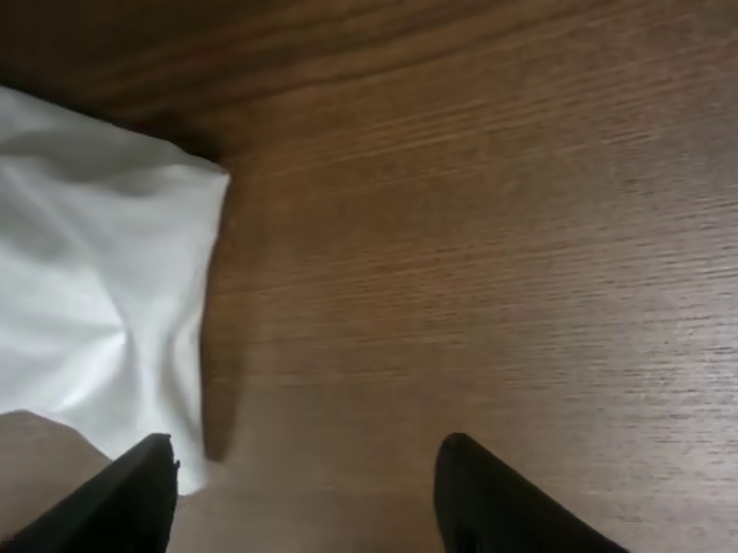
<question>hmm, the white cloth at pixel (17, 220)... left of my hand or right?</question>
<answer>left</answer>
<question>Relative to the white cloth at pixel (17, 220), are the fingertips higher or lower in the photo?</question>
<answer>lower</answer>
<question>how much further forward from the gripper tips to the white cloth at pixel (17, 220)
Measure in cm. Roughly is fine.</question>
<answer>approx. 12 cm</answer>
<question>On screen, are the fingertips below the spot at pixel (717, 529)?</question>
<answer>no</answer>
